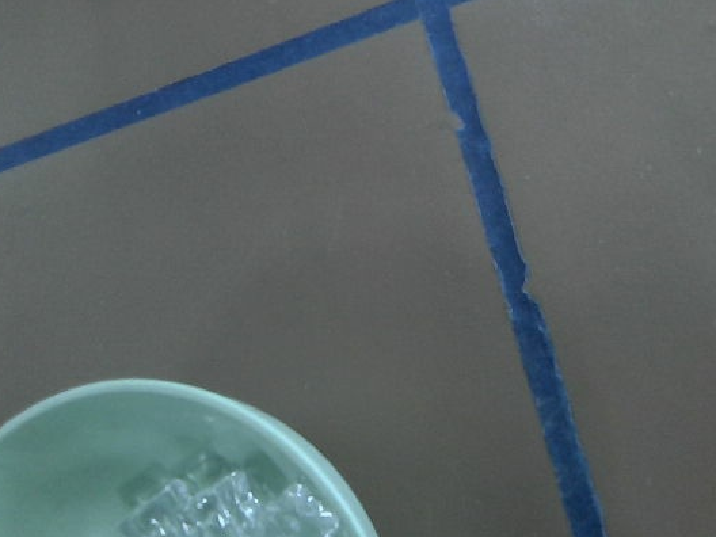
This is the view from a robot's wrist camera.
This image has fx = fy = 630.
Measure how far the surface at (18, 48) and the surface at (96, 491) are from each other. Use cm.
18 cm.
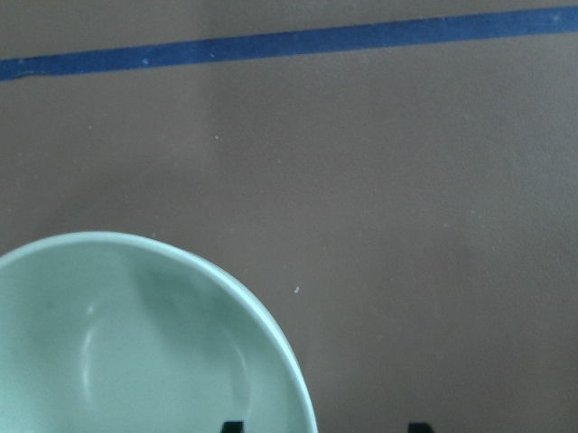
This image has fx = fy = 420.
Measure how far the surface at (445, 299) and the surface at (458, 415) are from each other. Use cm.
5 cm.
